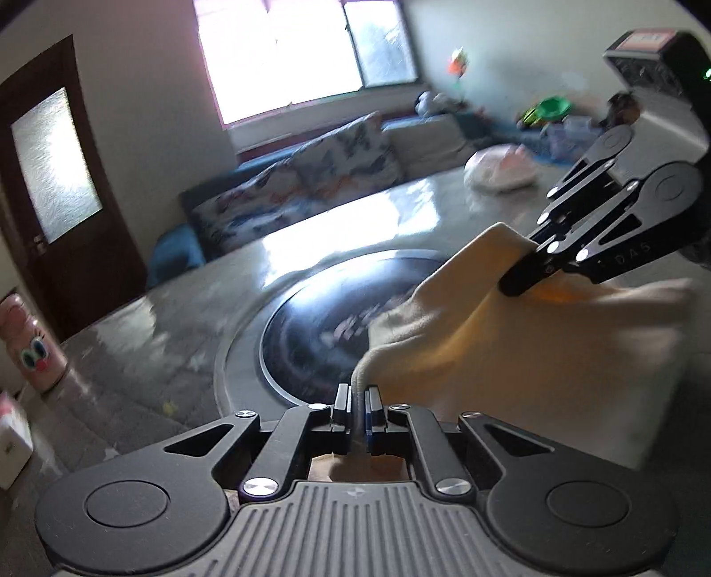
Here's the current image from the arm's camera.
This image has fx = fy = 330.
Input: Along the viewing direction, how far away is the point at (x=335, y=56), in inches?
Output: 90 in or so.
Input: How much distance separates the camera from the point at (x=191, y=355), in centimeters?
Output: Maybe 31 cm.
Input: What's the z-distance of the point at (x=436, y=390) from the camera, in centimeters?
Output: Roughly 16 cm from the viewpoint.
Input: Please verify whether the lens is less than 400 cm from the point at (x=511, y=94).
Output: yes
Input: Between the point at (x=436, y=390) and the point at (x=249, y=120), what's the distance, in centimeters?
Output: It's about 263 cm.
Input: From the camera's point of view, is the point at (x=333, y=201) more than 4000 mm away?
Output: no
